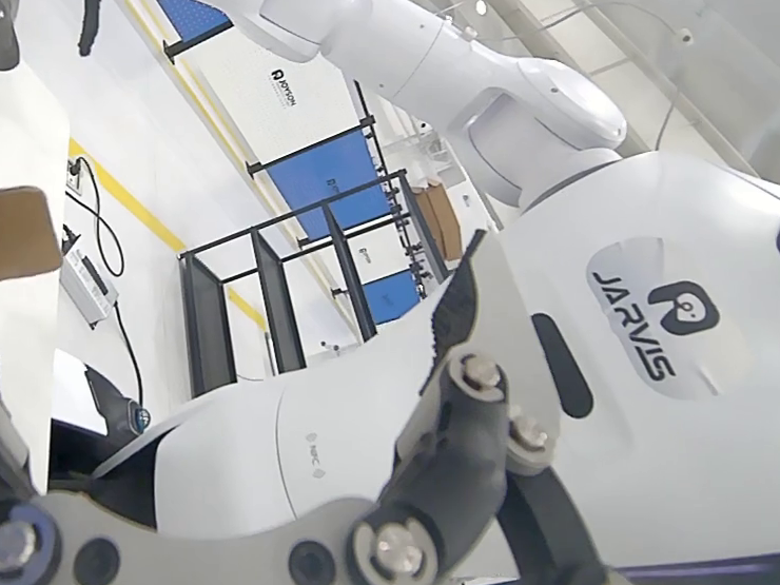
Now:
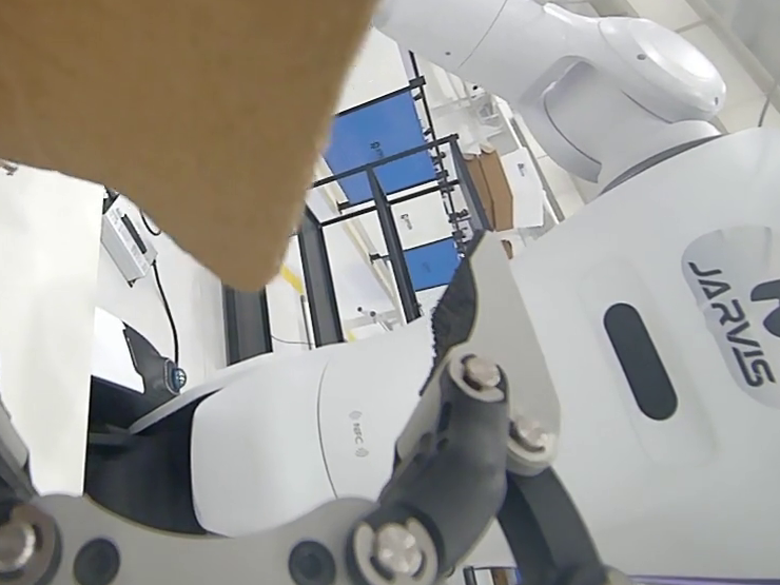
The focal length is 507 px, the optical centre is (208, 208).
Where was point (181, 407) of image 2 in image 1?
[145, 445]
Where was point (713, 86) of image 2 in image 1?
[614, 118]
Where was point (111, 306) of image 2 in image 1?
[72, 348]
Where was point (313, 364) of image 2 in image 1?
[272, 390]
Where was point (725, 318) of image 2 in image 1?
[627, 321]
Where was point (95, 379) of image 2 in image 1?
[56, 422]
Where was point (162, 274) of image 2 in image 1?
[124, 315]
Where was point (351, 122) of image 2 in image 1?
[308, 160]
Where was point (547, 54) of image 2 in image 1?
[473, 86]
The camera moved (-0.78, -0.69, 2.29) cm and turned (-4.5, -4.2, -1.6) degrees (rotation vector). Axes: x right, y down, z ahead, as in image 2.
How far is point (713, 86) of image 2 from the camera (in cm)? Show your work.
In image 1: (614, 118)
Lens distortion: too large to triangulate
Depth by eye ≈ 37.8 cm
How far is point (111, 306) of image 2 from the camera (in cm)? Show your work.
In image 1: (72, 348)
Lens distortion: small
Corrected for the turn = (72, 348) rotated by (4.5, 4.2, 1.6) degrees = (110, 301)
Disparity in y = 301 − 306 = -5 px, too small to triangulate
Depth by eye ≈ 148.6 cm
